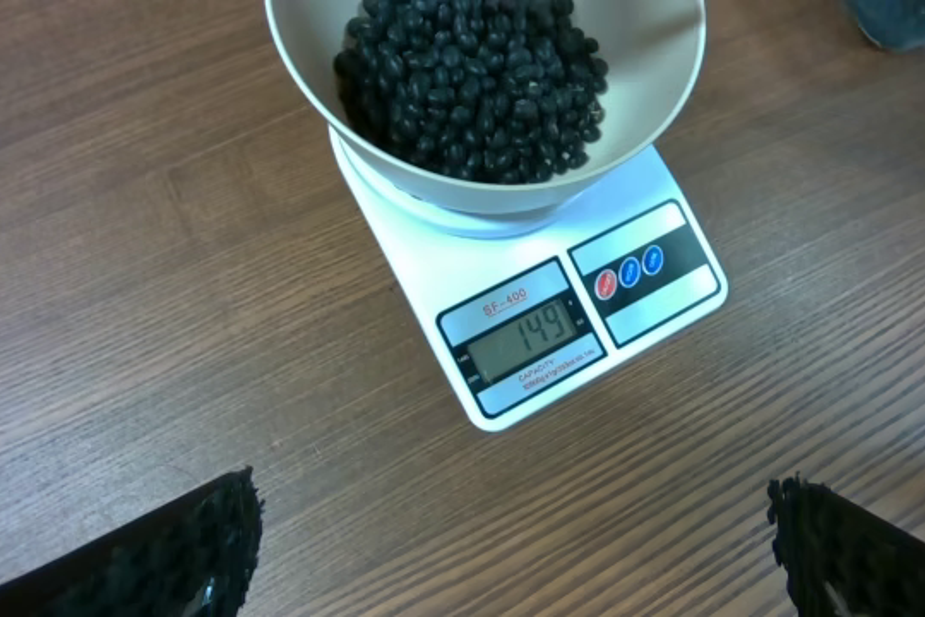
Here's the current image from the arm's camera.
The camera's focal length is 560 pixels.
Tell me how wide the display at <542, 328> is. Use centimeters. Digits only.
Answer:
2.1
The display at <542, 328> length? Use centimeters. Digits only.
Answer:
5.1
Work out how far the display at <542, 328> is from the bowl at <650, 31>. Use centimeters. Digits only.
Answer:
14.7
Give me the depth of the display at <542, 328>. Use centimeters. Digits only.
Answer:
27.2
